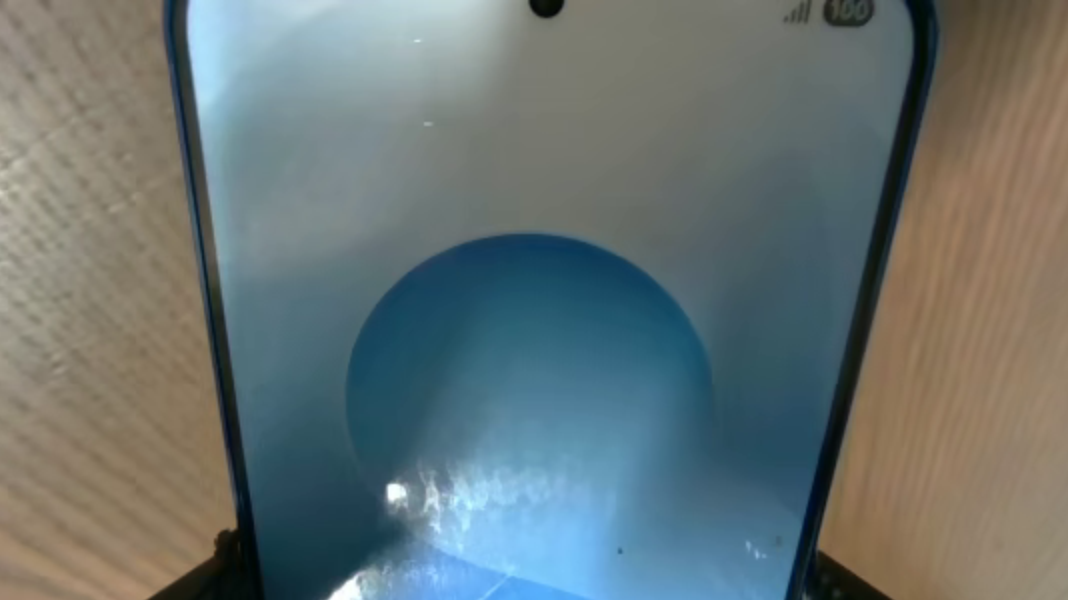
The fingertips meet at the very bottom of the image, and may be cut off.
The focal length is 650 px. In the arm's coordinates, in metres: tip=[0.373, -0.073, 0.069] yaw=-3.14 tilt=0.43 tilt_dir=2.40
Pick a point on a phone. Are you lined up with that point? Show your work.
Phone: pixel (545, 199)
Spot straight below the gripper: (518, 590)
Offset right in the picture ~ 0.007 m
Offset up in the picture ~ 0.054 m
Picture right, in the arm's axes = (cos(yaw), sin(yaw)) = (cos(-3.14), sin(-3.14)) = (-1.000, -0.002)
Picture up, in the arm's axes = (-sin(yaw), cos(yaw)) = (0.002, -1.000)
Move = offset right * picture right + offset up * picture up = 0.007 * (-1.000, -0.002) + 0.054 * (0.002, -1.000) = (-0.007, -0.054) m
Goal = tip + move = (0.373, -0.073) + (-0.007, -0.054) = (0.366, -0.127) m
Distance to move = sqrt((-0.007)**2 + (-0.054)**2) = 0.054 m
Lined up (within 0.02 m)? 0.054 >= 0.02, so no
